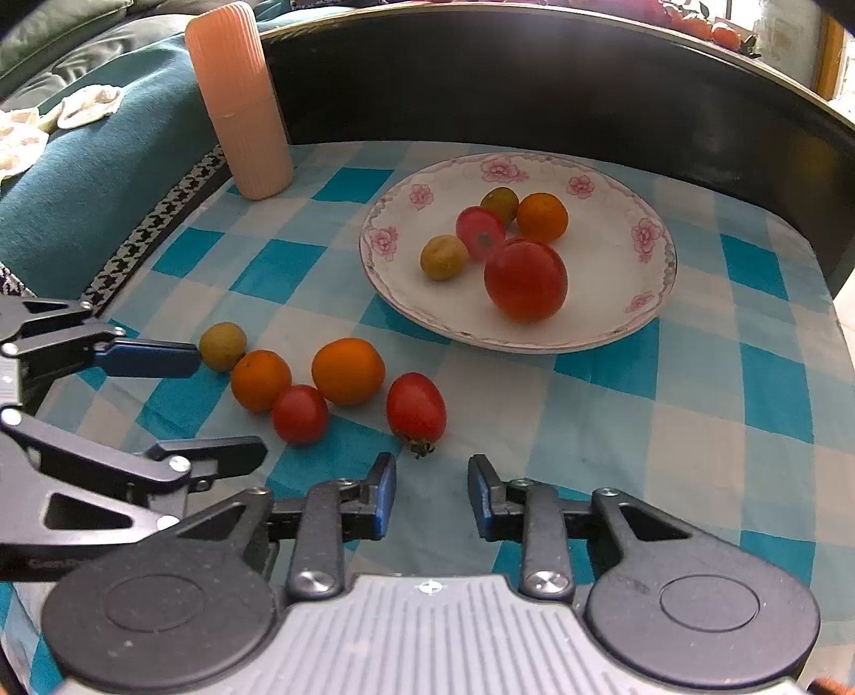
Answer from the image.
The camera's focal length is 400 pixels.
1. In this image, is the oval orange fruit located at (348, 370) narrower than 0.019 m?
no
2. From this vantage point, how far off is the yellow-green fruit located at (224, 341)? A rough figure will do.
0.20 m from the camera.
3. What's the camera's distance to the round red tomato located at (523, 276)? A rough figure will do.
I'd say 0.18 m.
